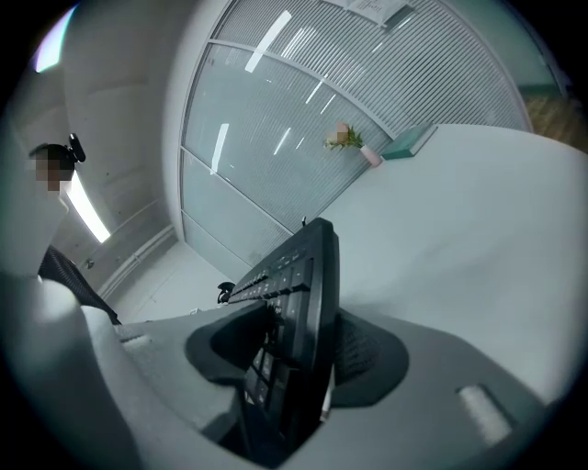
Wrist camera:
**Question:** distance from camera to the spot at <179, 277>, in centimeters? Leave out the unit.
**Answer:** 235

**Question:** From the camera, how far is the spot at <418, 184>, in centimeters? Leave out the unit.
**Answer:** 28

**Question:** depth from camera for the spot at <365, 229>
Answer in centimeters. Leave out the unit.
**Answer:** 39

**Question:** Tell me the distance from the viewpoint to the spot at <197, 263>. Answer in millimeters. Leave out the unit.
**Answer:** 2648

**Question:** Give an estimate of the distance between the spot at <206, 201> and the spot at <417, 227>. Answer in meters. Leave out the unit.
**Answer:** 1.93

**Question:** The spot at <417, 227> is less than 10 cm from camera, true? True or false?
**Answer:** False.

